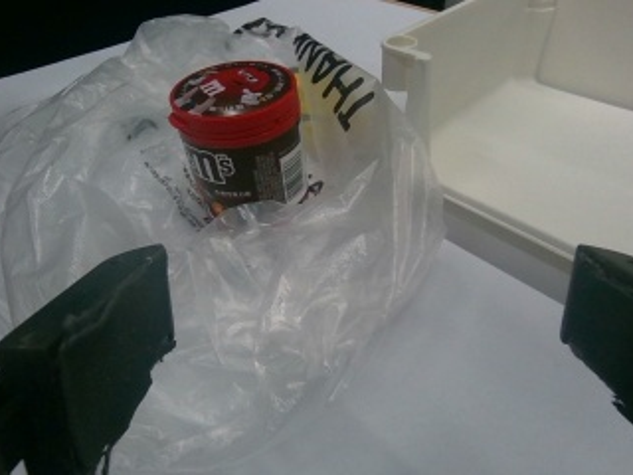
- camera to the spot at pixel [469, 72] distance pls
A) 76 cm
B) 30 cm
C) 47 cm
- B
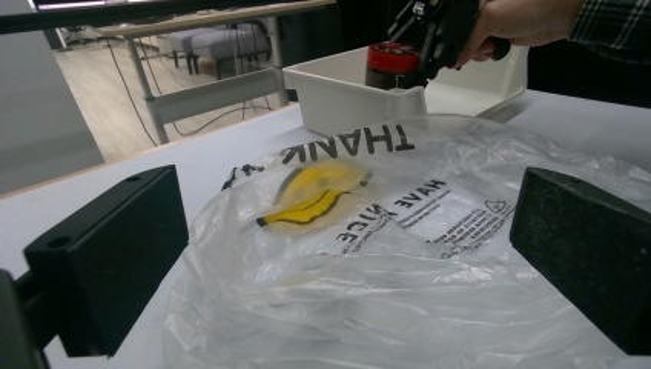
- camera to the spot at pixel [186, 282] distance pls
A) 6 cm
B) 11 cm
C) 22 cm
D) 3 cm
- C
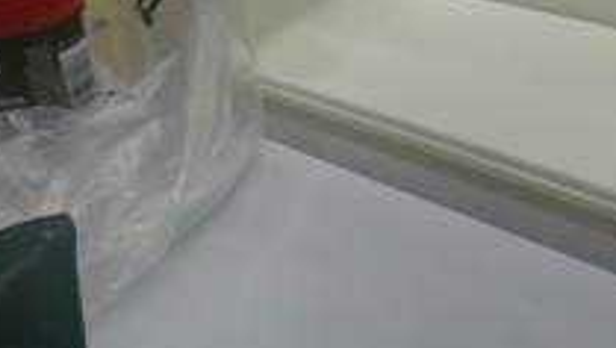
- camera to the spot at pixel [263, 119] distance pls
A) 27 cm
B) 75 cm
C) 125 cm
D) 45 cm
- A
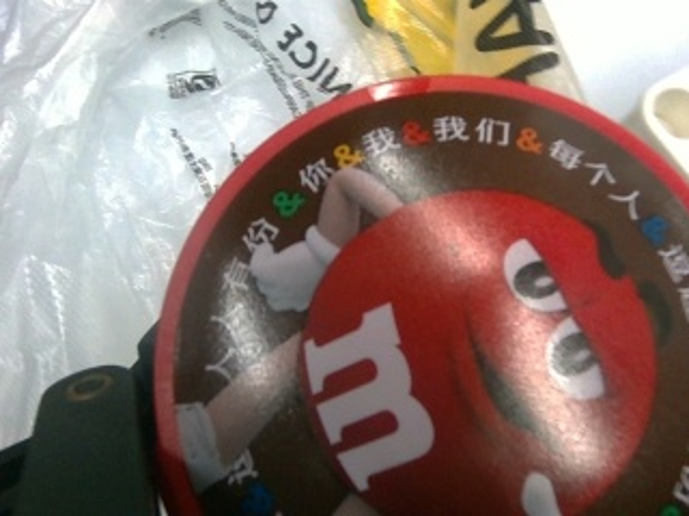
- camera to the spot at pixel [550, 231] distance pls
A) 10 cm
B) 3 cm
C) 4 cm
D) 7 cm
- D
